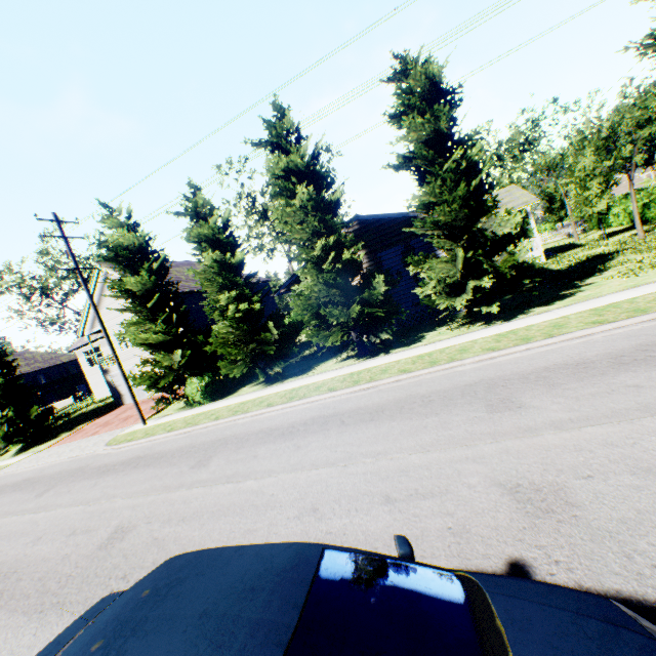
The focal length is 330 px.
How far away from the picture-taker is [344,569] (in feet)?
7.29

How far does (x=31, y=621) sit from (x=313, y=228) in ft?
42.6

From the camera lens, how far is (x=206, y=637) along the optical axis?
72.4 inches

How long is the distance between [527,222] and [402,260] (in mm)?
6721

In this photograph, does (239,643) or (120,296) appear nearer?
(239,643)

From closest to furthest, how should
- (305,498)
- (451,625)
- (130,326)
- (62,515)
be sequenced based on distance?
(451,625) < (305,498) < (62,515) < (130,326)

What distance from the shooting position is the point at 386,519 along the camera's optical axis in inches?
182

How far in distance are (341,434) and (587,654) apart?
20.9 feet

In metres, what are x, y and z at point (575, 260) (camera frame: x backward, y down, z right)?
(-19.73, -4.04, 14.89)

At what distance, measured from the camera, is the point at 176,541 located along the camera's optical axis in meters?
5.96

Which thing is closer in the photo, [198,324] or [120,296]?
[120,296]

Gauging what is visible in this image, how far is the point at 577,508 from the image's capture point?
3.71m

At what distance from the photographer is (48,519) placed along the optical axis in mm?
9438

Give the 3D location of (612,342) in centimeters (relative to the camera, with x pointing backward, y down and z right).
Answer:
(-753, 34, 653)

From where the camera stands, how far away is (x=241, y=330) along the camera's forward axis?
16.5 metres

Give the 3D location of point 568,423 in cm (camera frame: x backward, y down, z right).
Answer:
(-523, 153, 383)

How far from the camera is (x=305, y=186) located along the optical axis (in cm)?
1455

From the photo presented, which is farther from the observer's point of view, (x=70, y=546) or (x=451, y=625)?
(x=70, y=546)

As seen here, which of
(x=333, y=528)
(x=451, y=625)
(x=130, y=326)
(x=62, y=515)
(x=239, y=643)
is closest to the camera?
(x=239, y=643)

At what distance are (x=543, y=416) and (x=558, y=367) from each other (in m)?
2.24

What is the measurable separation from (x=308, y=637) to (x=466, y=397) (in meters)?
6.58

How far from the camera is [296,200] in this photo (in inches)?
543

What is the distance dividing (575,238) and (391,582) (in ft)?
128
